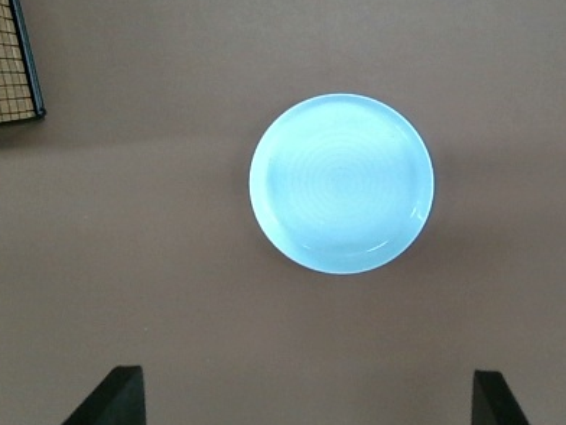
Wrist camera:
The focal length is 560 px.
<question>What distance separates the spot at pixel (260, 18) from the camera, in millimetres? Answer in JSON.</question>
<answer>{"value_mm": 543}</answer>
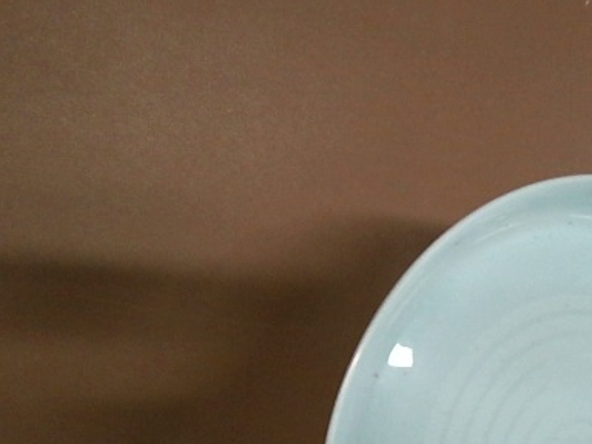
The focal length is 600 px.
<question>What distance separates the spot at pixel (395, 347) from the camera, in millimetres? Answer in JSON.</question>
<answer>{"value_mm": 165}</answer>
